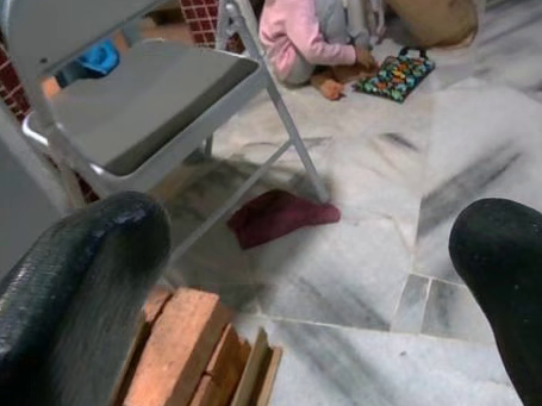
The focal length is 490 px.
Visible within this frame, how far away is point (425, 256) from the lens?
96.2cm

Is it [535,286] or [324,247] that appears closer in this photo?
[535,286]

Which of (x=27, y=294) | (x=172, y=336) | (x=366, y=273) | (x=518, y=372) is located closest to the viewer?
(x=27, y=294)

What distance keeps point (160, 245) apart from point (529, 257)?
0.220 feet

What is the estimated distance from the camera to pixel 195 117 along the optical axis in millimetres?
817

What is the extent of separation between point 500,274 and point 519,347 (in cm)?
1.3

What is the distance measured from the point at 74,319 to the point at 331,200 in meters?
1.085

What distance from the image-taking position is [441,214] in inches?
40.39

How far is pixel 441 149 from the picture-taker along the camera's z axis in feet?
3.821

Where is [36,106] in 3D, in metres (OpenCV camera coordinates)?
(-0.318, -0.131, 0.657)

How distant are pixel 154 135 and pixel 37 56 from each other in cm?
22.7

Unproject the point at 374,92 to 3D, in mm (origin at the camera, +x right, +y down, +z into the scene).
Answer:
(296, -318, 1382)

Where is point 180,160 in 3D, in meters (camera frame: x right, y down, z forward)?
(-0.150, -0.071, 0.804)

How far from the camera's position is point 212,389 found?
77.0 centimetres

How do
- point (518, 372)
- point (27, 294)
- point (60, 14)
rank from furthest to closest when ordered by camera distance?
point (60, 14), point (518, 372), point (27, 294)

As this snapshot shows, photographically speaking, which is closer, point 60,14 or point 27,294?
point 27,294

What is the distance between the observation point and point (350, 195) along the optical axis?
1131 mm

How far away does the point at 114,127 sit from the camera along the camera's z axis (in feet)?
2.750

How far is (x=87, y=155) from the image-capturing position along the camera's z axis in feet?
2.617

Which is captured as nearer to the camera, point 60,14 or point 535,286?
point 535,286

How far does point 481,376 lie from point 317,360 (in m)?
0.272

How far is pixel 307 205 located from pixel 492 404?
0.556 m

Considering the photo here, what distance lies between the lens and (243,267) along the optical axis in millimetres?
1060
